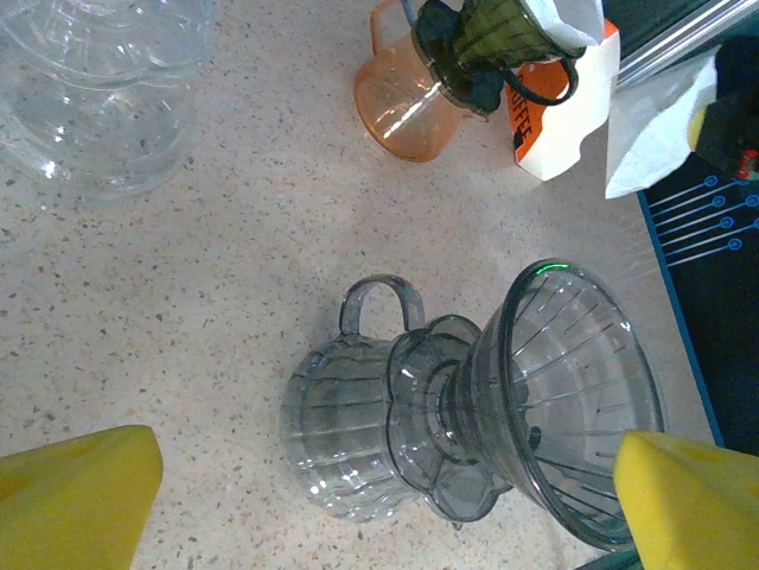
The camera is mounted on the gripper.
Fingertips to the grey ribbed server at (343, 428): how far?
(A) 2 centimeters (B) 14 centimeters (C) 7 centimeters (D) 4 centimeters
B
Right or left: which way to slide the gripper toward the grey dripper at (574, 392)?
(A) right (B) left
A
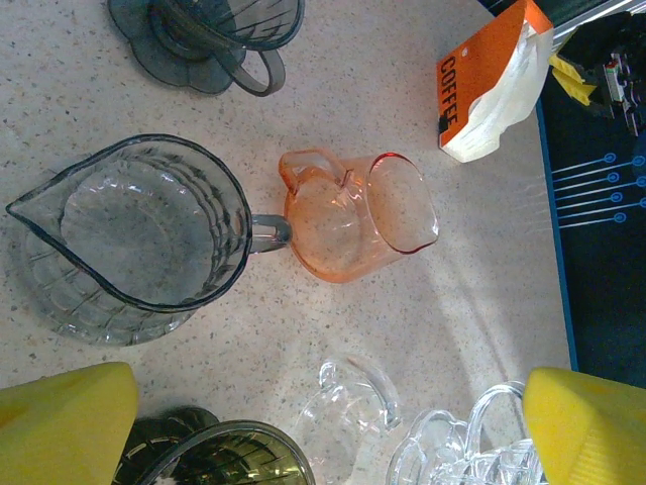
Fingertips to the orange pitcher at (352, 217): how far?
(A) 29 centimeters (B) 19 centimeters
B
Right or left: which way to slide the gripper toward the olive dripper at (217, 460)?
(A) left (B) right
A
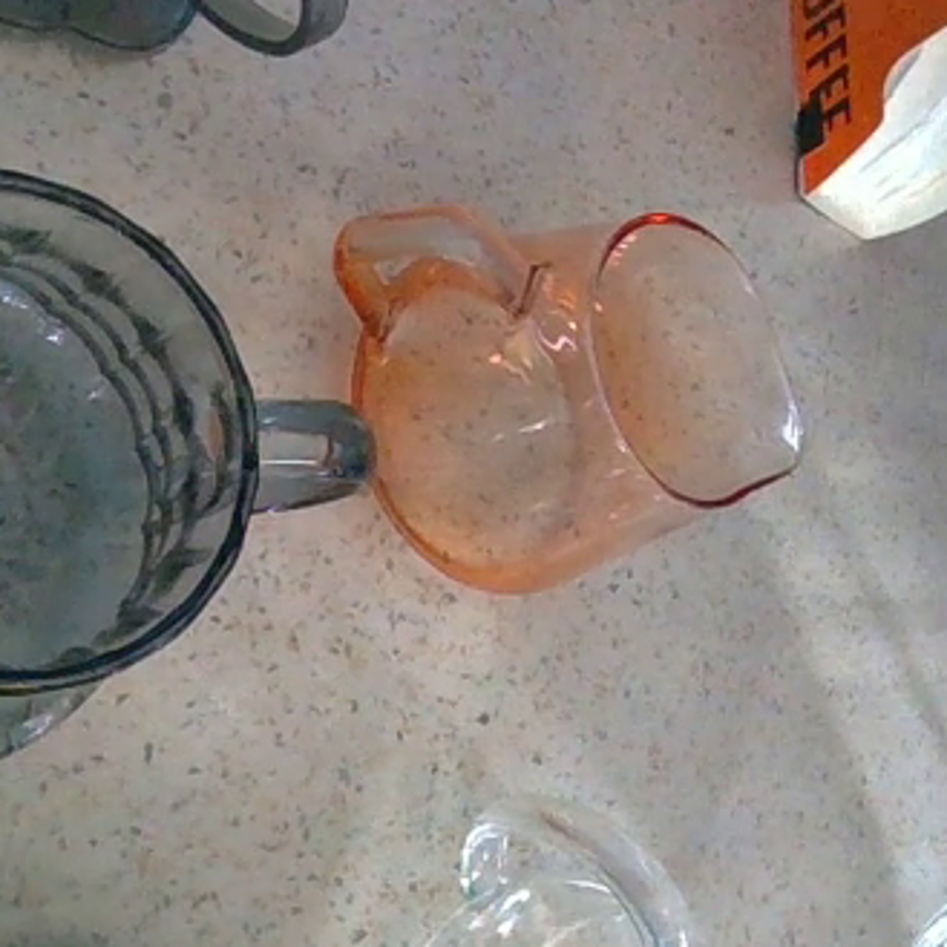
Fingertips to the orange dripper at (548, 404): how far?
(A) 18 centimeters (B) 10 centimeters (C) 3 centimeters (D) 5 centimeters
A
